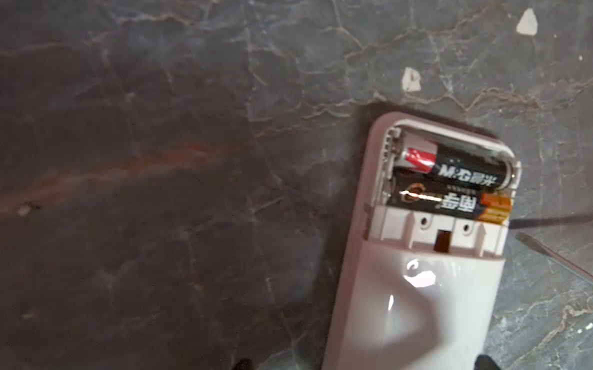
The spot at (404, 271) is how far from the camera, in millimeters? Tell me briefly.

Depth: 94 mm.

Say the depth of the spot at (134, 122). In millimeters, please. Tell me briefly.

I'd estimate 95 mm.

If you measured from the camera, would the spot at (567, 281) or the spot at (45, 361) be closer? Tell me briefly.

The closer one is the spot at (45, 361).

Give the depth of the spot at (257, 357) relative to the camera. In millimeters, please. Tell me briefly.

Around 111 mm.

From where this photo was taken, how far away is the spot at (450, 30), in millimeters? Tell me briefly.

101 mm from the camera.

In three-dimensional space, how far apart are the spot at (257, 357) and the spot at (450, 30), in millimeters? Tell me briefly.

About 115 mm apart.

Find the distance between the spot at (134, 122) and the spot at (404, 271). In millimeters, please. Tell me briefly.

Looks like 81 mm.

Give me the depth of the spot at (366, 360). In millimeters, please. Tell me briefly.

98 mm from the camera.

